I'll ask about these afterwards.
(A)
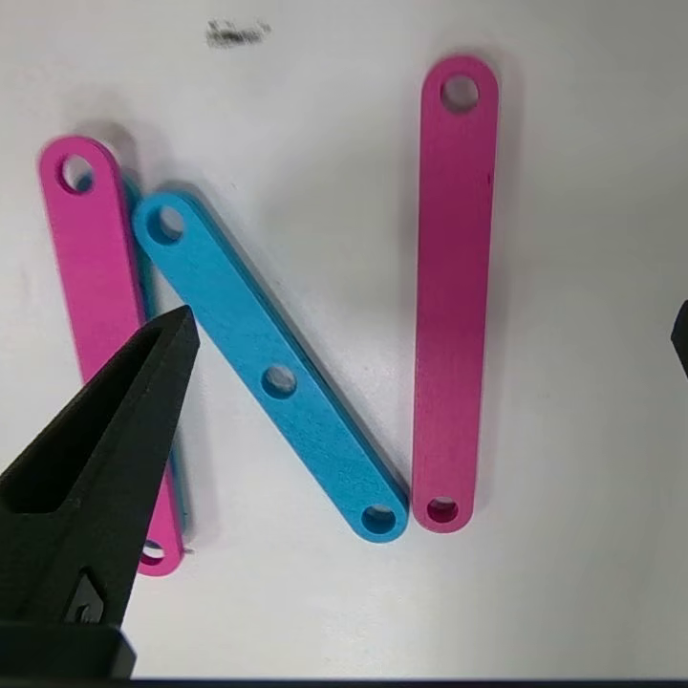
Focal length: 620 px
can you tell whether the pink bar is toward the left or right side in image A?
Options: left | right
right

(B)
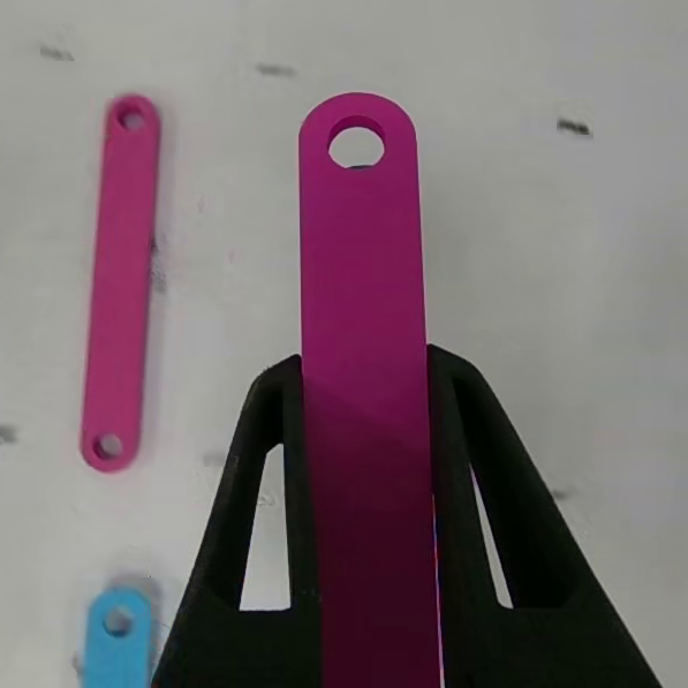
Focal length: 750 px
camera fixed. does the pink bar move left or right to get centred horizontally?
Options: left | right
right

